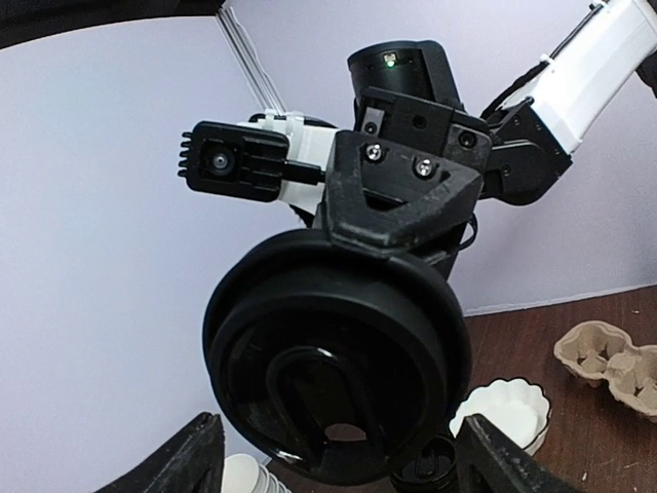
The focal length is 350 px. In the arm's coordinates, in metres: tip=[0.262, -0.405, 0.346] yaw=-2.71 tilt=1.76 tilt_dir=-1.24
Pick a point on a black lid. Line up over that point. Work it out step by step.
Black lid: pixel (339, 381)
Going straight down, the gripper lands at: (341, 435)
Offset right in the picture ≈ 0.008 m
Offset up in the picture ≈ 0.001 m
Picture right, in the arm's axes = (cos(yaw), sin(yaw)) = (cos(-2.71), sin(-2.71)) = (-0.908, -0.418)
Picture up, in the arm's axes = (-sin(yaw), cos(yaw)) = (0.418, -0.908)
Move = offset right * picture right + offset up * picture up = 0.008 * (-0.908, -0.418) + 0.001 * (0.418, -0.908) = (-0.007, -0.004) m
New position = tip + move = (0.262, -0.405) + (-0.007, -0.004) = (0.255, -0.409) m
Length of the move = sqrt((-0.007)^2 + (-0.004)^2) = 0.008 m
Lined up before moving (within 0.02 m)? 0.008 < 0.02, so yes
